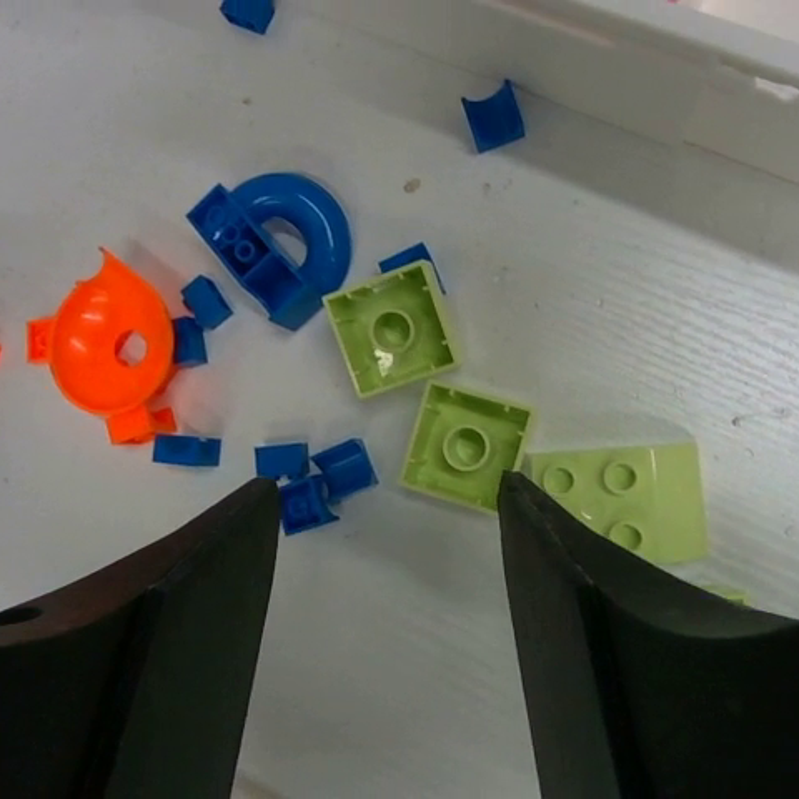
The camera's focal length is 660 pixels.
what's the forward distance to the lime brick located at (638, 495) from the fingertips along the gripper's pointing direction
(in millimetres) 12 mm
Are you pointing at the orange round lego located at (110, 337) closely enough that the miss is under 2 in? no
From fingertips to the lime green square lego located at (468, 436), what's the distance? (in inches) 1.7 in
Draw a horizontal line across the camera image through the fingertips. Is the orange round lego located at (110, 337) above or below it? above
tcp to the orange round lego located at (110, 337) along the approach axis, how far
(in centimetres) 8.2 cm
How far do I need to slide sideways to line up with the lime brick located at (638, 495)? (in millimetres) right: 65 mm
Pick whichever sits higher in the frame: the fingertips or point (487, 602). the fingertips
